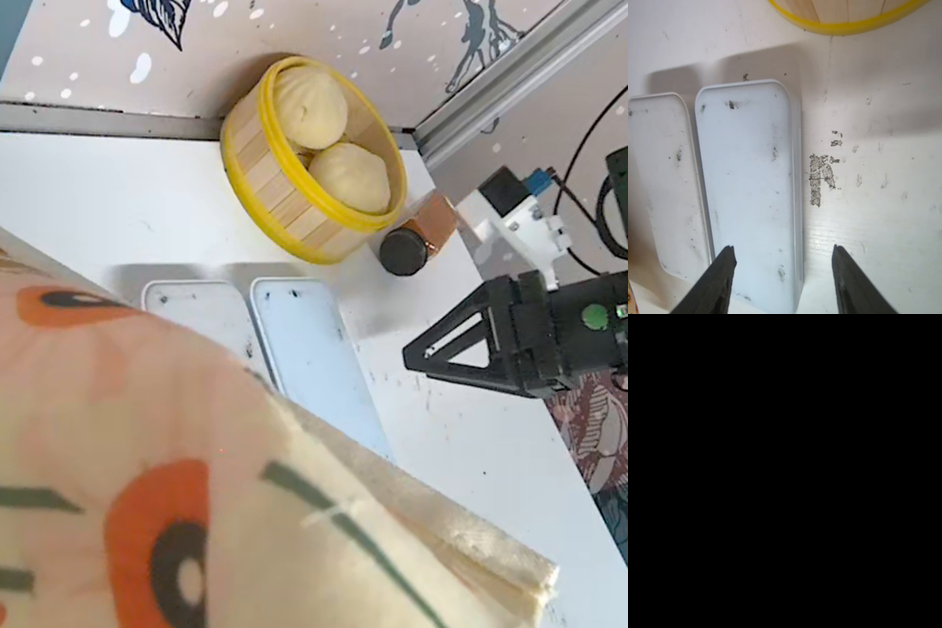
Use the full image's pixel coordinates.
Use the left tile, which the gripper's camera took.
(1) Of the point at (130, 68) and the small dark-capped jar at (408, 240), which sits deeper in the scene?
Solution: small dark-capped jar at (408, 240)
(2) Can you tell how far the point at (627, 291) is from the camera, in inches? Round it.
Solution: 20
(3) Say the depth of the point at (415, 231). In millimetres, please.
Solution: 724
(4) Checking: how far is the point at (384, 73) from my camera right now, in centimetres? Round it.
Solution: 79
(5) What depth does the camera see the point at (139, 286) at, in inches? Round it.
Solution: 20
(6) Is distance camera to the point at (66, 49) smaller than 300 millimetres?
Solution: Nope
